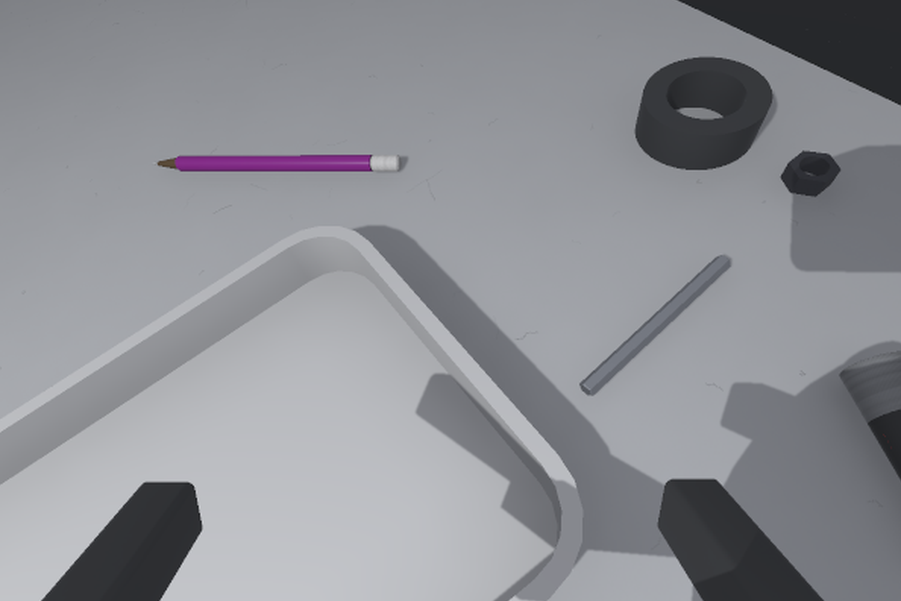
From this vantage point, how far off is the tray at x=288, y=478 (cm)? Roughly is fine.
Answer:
19
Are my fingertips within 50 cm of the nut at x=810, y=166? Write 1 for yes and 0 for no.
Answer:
1
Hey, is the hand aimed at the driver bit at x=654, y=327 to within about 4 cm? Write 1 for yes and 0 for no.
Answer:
0
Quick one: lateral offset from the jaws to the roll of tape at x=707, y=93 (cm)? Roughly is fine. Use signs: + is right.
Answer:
13
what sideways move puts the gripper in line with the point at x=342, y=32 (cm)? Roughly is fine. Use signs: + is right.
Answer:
-6
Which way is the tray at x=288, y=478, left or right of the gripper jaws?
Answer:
left
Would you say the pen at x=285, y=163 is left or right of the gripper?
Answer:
left
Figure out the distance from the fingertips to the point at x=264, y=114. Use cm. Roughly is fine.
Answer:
28
